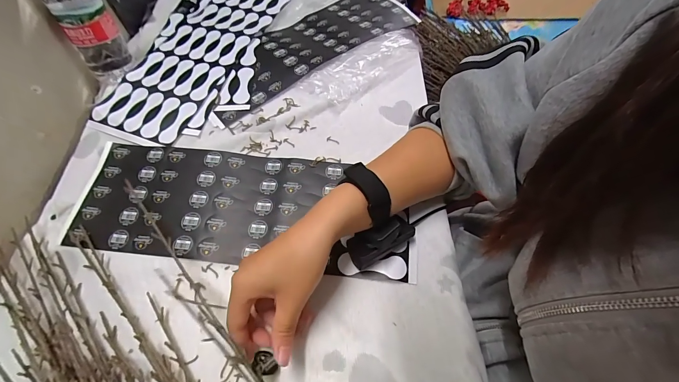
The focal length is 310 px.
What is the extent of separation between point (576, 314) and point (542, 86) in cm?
17.1

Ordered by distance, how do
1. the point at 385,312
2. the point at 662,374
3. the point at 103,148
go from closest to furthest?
1. the point at 662,374
2. the point at 385,312
3. the point at 103,148

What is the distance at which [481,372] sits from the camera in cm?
30.6

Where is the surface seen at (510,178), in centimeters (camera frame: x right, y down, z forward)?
(16.4, -1.2, 29.9)

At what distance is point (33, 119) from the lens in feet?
1.332

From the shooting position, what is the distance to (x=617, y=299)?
182 mm

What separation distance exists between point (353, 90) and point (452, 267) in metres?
0.275

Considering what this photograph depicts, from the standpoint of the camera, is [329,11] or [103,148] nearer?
[103,148]

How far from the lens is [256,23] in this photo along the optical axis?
56.3 cm

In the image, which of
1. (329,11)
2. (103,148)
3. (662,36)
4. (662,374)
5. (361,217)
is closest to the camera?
(662,374)

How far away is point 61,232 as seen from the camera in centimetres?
36.8

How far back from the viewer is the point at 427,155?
32.1 cm

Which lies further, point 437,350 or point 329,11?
point 329,11

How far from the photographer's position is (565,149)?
0.218 metres

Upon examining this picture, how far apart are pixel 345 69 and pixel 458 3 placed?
0.627 metres

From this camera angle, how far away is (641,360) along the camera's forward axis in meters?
0.159

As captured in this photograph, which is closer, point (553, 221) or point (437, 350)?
point (553, 221)

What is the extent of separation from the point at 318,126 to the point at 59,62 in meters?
0.374

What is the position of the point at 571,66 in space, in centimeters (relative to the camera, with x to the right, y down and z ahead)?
(16.8, -9.1, 22.6)

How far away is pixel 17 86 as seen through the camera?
383 millimetres

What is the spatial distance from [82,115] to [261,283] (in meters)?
0.435

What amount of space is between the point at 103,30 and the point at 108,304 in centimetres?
37.2

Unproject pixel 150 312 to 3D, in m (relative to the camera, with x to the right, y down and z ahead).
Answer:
(-0.197, 0.127, 0.324)
